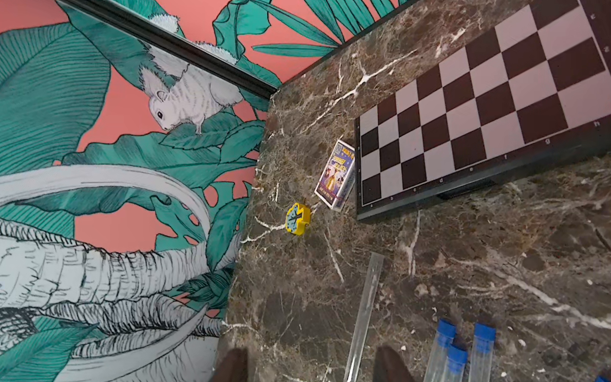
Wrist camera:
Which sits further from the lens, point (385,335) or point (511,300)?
point (385,335)
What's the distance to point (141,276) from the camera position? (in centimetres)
68.9
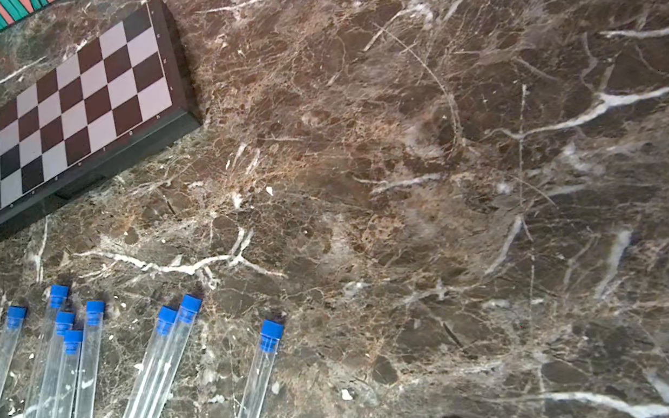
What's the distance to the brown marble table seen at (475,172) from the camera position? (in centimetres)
28.1
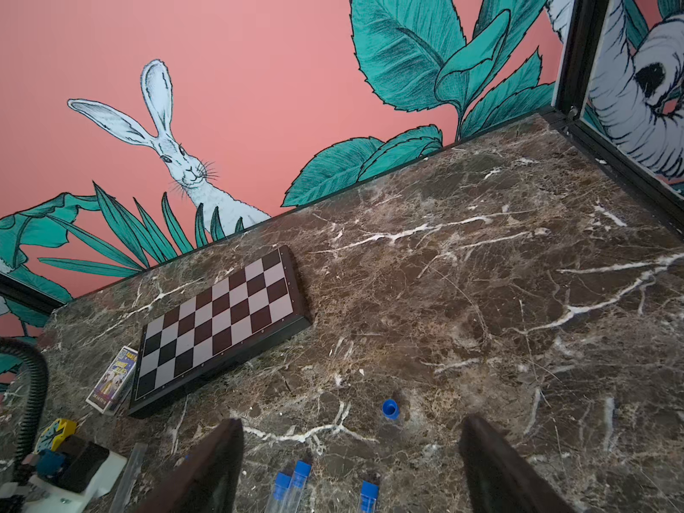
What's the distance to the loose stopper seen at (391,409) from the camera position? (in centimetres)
29.7
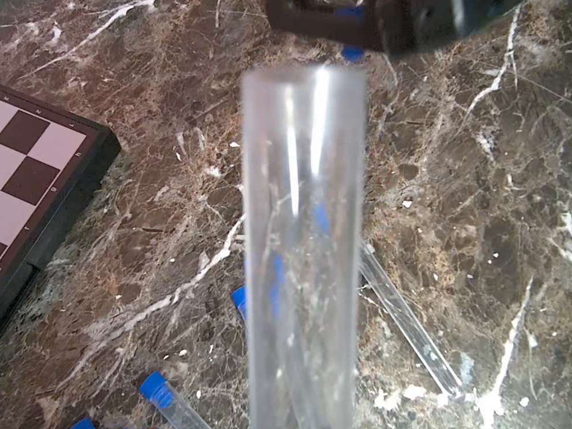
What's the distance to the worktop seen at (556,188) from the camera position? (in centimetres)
33.5
